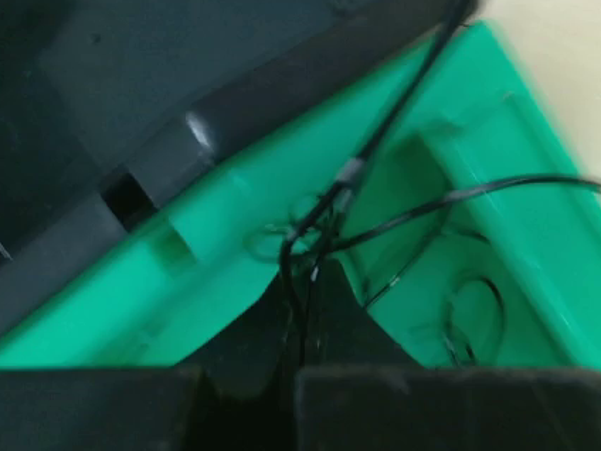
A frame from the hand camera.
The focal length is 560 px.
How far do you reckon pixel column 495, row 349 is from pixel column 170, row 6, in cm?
12.9 cm.
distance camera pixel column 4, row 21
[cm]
16.8 cm.
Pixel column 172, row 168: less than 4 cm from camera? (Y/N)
N.
